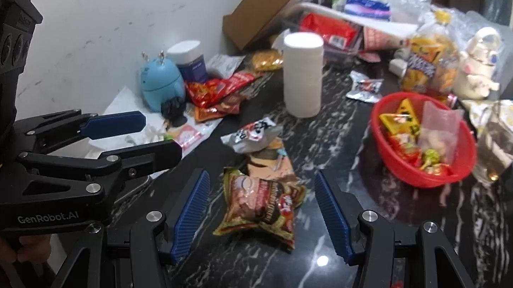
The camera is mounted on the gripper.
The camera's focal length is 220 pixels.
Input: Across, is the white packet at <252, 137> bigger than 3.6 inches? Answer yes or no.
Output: no
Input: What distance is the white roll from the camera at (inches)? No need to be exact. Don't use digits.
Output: thirteen inches
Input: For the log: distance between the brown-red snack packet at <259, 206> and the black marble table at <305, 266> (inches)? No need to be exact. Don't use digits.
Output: three inches
